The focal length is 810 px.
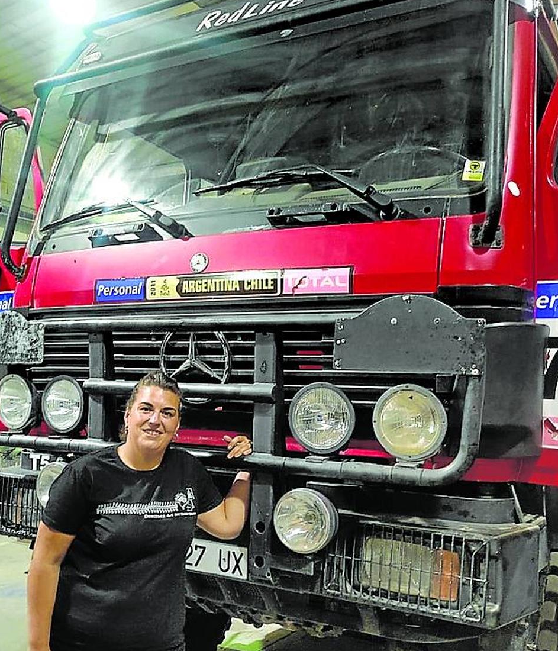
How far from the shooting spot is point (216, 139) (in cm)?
329

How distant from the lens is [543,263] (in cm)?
260

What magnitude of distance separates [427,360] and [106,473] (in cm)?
99

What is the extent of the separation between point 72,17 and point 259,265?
16.0 feet

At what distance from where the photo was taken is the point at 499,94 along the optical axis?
2.50 meters

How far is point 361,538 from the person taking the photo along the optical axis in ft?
7.79

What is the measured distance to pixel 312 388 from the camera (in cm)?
246

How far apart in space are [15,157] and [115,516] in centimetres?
247

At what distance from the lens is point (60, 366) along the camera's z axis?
125 inches

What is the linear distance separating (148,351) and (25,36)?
5.40m

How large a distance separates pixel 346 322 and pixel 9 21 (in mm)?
5842

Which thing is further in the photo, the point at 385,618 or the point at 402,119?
the point at 402,119

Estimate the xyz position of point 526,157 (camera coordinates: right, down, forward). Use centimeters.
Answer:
(80, -54, 262)

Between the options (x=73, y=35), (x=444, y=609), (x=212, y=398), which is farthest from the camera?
(x=73, y=35)

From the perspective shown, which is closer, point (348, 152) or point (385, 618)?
point (385, 618)

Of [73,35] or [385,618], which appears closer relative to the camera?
[385,618]

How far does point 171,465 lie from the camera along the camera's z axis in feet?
8.22

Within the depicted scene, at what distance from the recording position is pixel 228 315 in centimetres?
267

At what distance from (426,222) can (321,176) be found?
0.43 metres

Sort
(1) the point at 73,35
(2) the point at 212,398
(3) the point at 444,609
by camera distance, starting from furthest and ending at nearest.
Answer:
1. (1) the point at 73,35
2. (2) the point at 212,398
3. (3) the point at 444,609

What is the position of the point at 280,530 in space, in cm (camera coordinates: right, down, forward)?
(0, 62, 247)

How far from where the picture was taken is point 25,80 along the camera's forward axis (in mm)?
8316

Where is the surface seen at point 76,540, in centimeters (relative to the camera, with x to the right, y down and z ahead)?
(-60, 63, 236)
